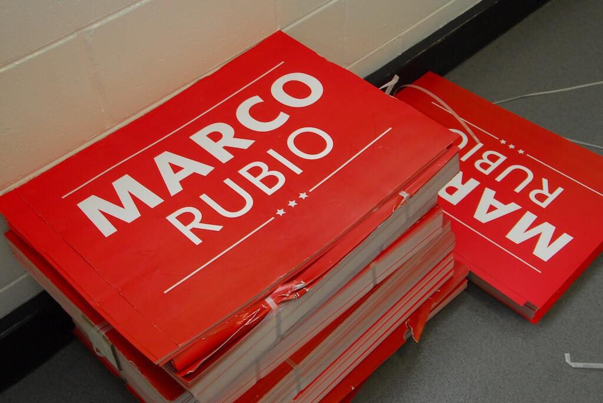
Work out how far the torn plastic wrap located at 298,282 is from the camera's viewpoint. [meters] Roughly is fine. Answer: 1.3 m
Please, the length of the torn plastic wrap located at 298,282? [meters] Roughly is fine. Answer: 0.5 m
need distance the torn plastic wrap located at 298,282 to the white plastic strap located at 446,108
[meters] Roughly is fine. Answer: 0.9 m
